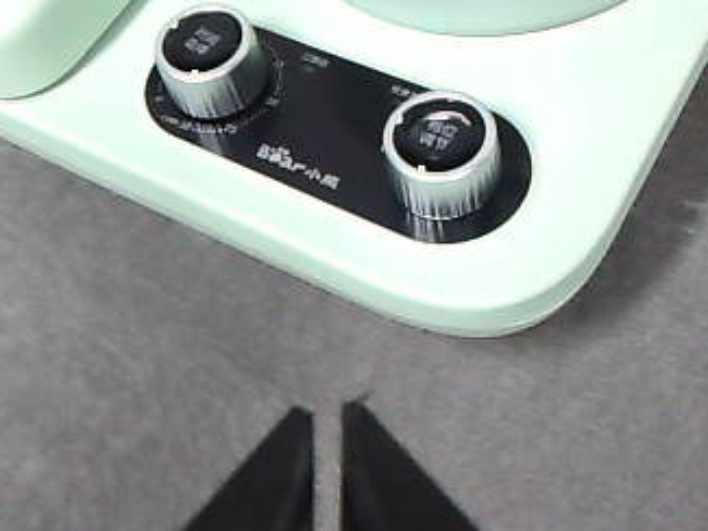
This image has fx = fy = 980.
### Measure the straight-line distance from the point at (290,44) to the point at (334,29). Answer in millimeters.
17 millimeters

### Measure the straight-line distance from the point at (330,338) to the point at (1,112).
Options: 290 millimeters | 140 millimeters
140 millimeters

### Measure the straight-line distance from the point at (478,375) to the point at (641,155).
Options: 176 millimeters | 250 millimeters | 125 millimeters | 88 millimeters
88 millimeters

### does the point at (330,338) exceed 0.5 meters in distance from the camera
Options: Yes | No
No

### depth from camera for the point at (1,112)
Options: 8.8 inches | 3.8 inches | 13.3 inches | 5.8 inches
13.3 inches

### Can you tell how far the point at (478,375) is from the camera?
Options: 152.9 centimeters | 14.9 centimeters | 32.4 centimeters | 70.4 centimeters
32.4 centimeters

